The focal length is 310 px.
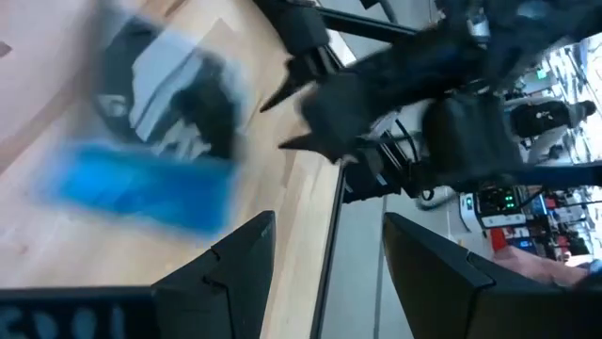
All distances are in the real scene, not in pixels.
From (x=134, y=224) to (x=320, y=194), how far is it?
297 millimetres

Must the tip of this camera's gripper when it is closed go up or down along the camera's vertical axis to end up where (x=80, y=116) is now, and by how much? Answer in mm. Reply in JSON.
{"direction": "up", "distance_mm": 66}

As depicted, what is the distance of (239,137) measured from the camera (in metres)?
0.394

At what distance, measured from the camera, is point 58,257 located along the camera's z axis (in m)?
0.219

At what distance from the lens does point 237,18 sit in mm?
451

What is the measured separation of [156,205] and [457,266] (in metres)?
0.276

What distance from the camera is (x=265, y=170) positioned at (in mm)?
420

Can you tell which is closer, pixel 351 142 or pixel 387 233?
pixel 387 233

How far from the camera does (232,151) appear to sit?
1.242ft

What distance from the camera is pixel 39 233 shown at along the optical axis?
21.4 centimetres

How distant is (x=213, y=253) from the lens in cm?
7.2

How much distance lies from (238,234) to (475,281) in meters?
0.058

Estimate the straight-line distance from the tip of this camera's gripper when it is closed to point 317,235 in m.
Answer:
0.368

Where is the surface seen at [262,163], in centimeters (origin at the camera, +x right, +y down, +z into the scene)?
(-5.6, -1.3, 41.8)

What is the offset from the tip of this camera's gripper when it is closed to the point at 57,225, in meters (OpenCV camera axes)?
(-0.192, 0.020, 0.113)

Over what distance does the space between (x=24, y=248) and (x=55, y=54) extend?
0.520 ft

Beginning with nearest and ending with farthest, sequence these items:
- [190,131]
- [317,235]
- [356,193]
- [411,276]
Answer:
[411,276], [190,131], [317,235], [356,193]

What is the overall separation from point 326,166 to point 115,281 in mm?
373

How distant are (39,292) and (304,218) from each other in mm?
427

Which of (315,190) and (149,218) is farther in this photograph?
(315,190)

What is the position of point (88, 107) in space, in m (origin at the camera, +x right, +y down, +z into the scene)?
(-0.185, -0.056, 0.260)

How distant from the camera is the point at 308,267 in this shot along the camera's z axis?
0.434m

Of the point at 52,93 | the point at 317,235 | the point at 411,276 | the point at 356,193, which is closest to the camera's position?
the point at 411,276

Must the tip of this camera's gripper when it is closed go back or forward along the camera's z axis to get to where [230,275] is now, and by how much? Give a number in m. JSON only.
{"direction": "back", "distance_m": 0.048}

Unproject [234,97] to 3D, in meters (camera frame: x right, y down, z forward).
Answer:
(-0.091, -0.100, 0.404)

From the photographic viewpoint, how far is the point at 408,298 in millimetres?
86

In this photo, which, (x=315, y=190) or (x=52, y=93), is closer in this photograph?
(x=52, y=93)
